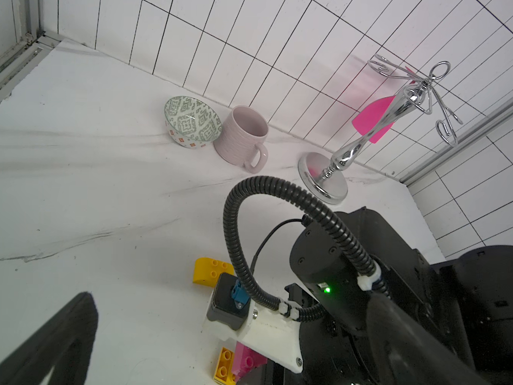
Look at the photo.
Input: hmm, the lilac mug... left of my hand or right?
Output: Going by the photo, right.
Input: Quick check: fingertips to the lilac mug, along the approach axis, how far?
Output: Roughly 40.2 centimeters.
